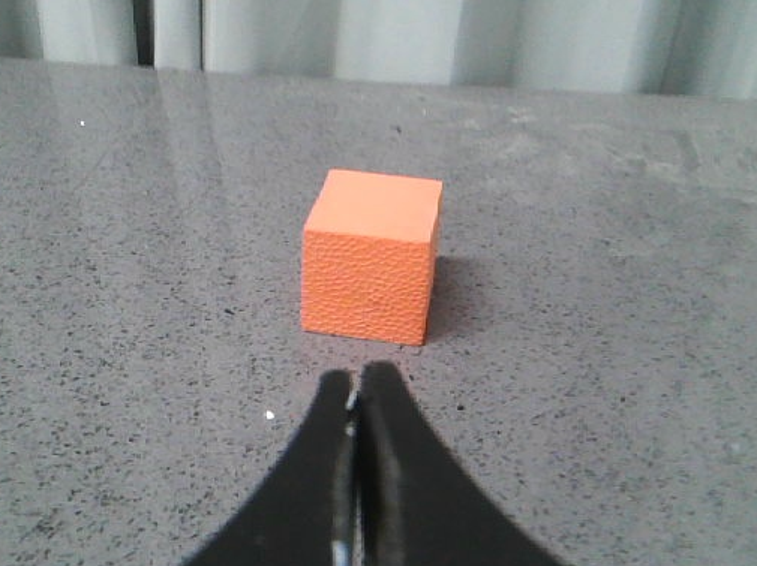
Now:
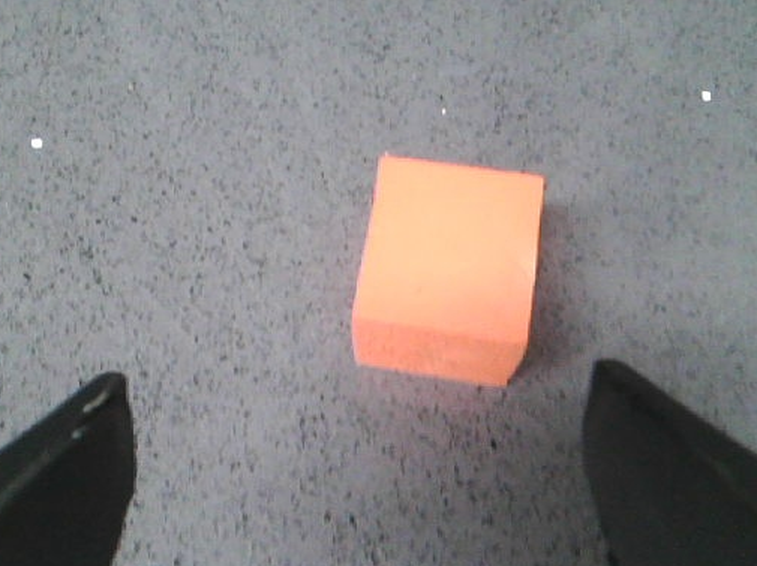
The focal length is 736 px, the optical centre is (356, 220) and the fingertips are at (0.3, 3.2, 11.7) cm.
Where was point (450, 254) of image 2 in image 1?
[376, 206]
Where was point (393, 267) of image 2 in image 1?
[335, 209]
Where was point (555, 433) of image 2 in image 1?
[461, 372]
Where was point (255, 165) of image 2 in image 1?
[233, 231]
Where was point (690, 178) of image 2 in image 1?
[559, 251]
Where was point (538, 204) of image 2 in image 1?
[438, 190]
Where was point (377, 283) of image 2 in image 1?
[322, 215]
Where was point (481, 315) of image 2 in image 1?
[397, 230]
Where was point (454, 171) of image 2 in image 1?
[381, 175]
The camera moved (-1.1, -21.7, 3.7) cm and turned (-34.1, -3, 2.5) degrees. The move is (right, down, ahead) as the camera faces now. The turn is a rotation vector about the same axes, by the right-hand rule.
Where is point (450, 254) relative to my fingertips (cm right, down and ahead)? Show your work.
In image 1: (376, 206)
Lens distortion: small
Without the rotation = (376, 206) rotated by (34.1, 3, -2.5) degrees = (413, -302)
Disparity in y = -302 − 254 = -556 px
Pixels from centre = -302 − 220 = -522 px
Depth = (focal length × move down − pixels from centre × move ahead) / disparity = (736 × (-21.7) − (-522) × 3.7) / (-556) = (-15971.2 − (-1931.4)) / (-556) = -14039.8 / (-556) = 25.3 cm
Right of the camera = (x − centre x) × depth / focal length = (450 − 356) × 25.3 / 736 = 3.2 cm
Down from the camera = (y − centre y) × depth / focal length = (254 − 220) × 25.3 / 736 = 1.2 cm
Offset = (right, down, depth) − fingertips = (3.2, 1.2, 25.3) − (0.3, 3.2, 11.7) = (2.9, -2.0, 13.6) cm
Between the fingers? no
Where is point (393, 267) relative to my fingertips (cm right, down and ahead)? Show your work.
In image 1: (335, 209)
Lens distortion: small
Without the rotation = (335, 209) rotated by (34.1, 3, -2.5) degrees = (363, -294)
Disparity in y = -294 − 267 = -561 px
Pixels from centre = -294 − 220 = -514 px
Depth = (focal length × move down − pixels from centre × move ahead) / disparity = (736 × (-21.7) − (-514) × 3.7) / (-561) = (-15971.2 − (-1901.8)) / (-561) = -14069.4 / (-561) = 25.1 cm
Right of the camera = (x − centre x) × depth / focal length = (393 − 356) × 25.1 / 736 = 1.3 cm
Down from the camera = (y − centre y) × depth / focal length = (267 − 220) × 25.1 / 736 = 1.6 cm
Offset = (right, down, depth) − fingertips = (1.3, 1.6, 25.1) − (0.3, 3.2, 11.7) = (1.0, -1.6, 13.4) cm
Between the fingers? no
